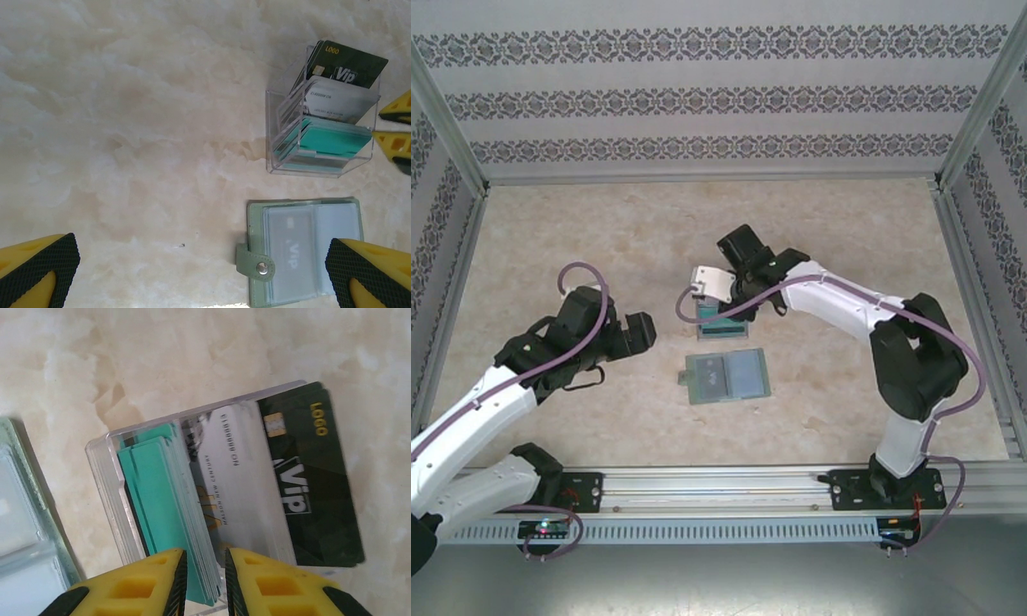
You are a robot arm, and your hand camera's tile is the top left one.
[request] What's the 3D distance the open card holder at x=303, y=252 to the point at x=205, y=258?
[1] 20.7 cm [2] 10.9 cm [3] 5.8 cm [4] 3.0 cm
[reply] 2
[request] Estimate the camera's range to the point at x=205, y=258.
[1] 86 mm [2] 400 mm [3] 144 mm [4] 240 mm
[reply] 4
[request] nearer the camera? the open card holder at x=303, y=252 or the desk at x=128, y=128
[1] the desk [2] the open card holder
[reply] 1
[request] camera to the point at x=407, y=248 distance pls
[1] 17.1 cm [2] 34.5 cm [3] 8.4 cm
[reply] 2
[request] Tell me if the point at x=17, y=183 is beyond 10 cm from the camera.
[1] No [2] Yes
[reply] 2
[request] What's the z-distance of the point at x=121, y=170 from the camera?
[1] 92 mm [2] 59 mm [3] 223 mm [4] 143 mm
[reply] 3
